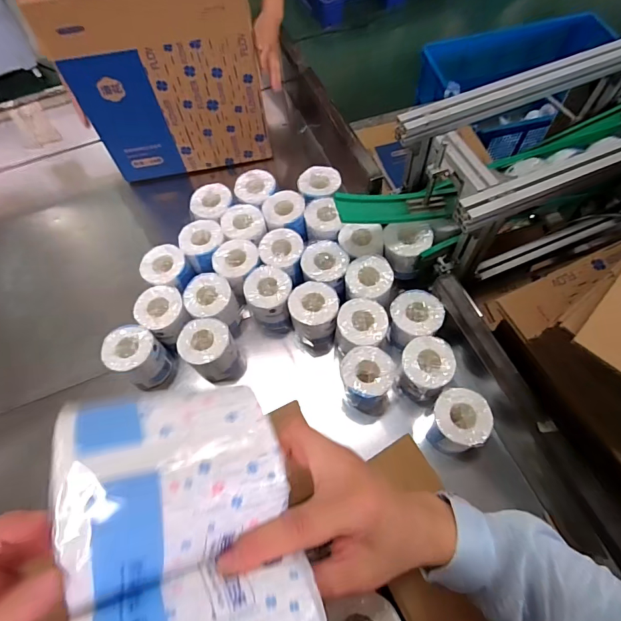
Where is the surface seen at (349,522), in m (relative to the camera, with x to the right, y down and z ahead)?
(0.022, 0.118, 0.222)

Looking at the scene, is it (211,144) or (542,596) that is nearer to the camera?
(542,596)

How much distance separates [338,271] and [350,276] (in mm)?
27

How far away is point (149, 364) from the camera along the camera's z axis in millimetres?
775

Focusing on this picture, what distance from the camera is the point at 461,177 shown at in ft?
2.22

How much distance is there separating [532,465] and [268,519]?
62.9 cm

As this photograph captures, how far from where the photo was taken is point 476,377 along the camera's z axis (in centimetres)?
80.9

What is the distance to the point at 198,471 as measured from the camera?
20.0 cm

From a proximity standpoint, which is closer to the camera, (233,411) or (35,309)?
(233,411)

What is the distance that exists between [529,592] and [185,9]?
1031mm

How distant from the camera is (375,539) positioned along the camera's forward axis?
0.749 ft

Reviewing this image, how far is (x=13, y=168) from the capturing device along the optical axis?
3.859 ft

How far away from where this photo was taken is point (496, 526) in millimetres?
292

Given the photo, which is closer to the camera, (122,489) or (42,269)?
(122,489)

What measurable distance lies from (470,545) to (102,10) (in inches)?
39.84

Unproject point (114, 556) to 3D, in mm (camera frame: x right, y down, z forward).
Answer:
(-88, 111, 182)

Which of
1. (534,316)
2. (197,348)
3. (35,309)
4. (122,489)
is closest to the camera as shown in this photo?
(122,489)

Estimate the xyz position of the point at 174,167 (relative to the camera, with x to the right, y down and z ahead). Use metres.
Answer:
(-0.361, -0.377, 1.091)

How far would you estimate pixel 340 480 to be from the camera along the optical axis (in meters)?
0.23

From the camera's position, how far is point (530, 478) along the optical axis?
0.70 m

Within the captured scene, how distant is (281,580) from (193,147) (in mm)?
1051

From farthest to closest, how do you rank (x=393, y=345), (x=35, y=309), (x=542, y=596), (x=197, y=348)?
1. (x=35, y=309)
2. (x=393, y=345)
3. (x=197, y=348)
4. (x=542, y=596)

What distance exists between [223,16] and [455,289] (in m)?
0.70
